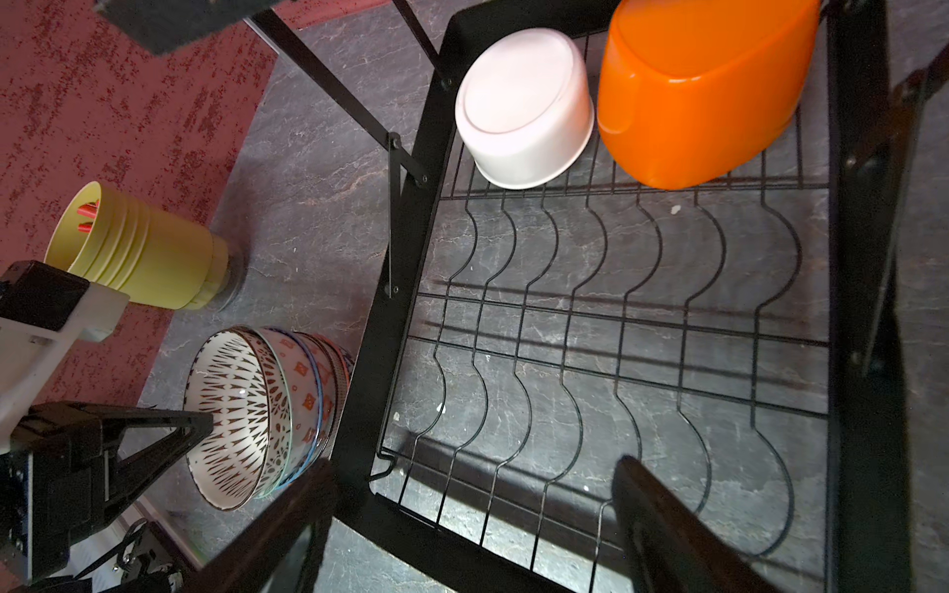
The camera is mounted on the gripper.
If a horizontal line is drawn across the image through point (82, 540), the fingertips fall above it.
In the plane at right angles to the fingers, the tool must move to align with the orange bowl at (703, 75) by 120 mm to the right and 101 mm up.
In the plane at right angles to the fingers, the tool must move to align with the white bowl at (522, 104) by 42 mm to the right and 90 mm up.
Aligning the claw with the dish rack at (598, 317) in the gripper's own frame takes 94 mm to the right and 36 mm down.
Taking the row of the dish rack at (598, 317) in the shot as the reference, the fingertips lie below it.
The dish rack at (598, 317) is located 172 mm from the end effector's fingertips.
